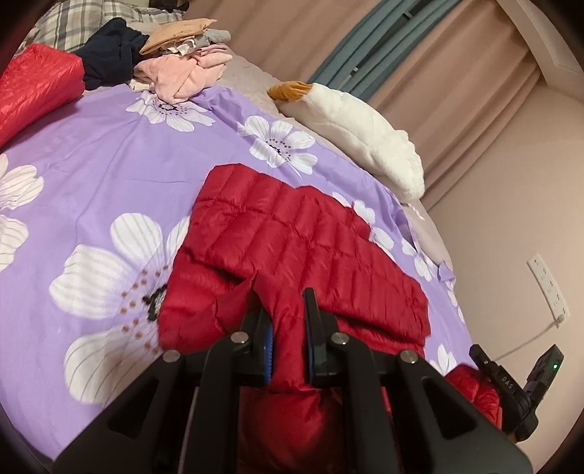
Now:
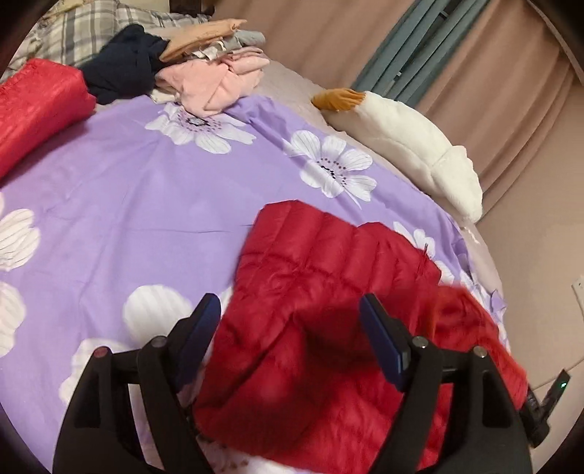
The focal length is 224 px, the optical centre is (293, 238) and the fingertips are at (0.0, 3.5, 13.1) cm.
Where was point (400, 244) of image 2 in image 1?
[328, 201]
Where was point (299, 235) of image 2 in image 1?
[239, 187]
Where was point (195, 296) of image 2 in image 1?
[165, 222]
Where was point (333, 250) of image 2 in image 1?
[265, 197]
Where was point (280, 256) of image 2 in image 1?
[225, 201]
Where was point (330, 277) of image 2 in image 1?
[262, 214]
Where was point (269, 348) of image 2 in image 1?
[216, 260]
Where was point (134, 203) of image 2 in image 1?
[121, 160]
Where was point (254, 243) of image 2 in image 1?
[206, 192]
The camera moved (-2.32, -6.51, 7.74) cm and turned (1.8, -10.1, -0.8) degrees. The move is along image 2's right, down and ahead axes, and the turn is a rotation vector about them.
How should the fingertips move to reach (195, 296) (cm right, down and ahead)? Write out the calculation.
Match in image 1: (165, 222)
Lens distortion: too large to triangulate
Depth by eye: about 17.7 cm
Right of the camera: about -8.5 cm
Down from the camera: about 5.1 cm
Offset = (right, down, depth) - fingertips = (-8.5, 5.1, 17.7) - (0.0, 3.5, 13.1) = (-8.5, 1.6, 4.6) cm
Would the fingertips close on that exact spot? no
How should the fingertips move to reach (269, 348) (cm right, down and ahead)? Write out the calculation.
Match in image 1: (216, 260)
Lens distortion: too large to triangulate
Depth by eye: about 14.7 cm
Right of the camera: about -1.7 cm
Down from the camera: about 7.9 cm
Offset = (right, down, depth) - fingertips = (-1.7, 7.9, 14.7) - (0.0, 3.5, 13.1) = (-1.7, 4.4, 1.6) cm
Would the fingertips close on that exact spot? no
